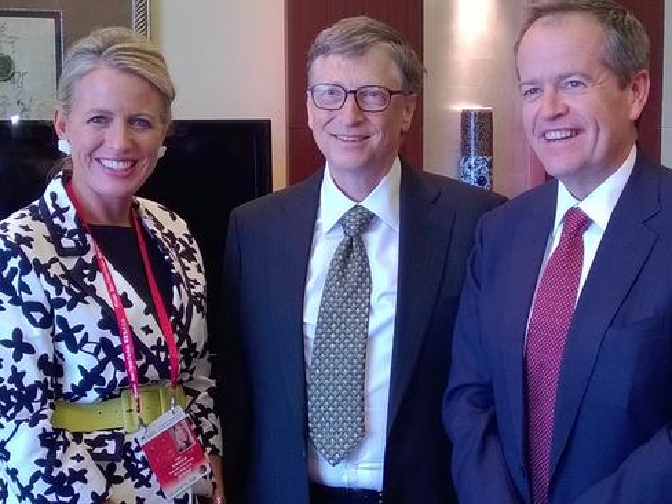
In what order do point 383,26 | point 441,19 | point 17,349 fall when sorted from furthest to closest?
point 441,19 → point 383,26 → point 17,349

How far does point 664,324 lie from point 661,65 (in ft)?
7.64

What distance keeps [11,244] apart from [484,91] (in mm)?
2391

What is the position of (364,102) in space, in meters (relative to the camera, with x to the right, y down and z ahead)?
(0.06, -0.33, 1.93)

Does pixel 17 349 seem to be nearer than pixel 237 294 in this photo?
Yes

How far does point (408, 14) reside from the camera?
329 cm

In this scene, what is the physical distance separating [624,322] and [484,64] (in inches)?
88.5

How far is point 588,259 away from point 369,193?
53cm

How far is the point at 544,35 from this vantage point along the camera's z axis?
5.51 feet

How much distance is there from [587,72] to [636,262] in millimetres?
366

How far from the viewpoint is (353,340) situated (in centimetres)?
187

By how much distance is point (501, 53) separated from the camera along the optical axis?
12.0 feet

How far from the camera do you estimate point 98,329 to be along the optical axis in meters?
1.72

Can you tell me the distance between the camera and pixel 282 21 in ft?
10.6

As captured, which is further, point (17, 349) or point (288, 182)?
point (288, 182)

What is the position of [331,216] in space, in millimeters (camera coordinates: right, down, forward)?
(-11, -78, 1988)

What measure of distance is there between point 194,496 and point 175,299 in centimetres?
43

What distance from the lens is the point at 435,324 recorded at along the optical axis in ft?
6.29

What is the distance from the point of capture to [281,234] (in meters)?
2.01

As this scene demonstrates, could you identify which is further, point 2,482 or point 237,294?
point 237,294

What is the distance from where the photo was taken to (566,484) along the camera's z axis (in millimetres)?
1636

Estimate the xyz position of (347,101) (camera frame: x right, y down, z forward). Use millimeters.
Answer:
(25, -326, 1922)

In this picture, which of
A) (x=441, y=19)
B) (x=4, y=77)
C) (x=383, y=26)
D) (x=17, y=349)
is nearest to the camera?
(x=17, y=349)
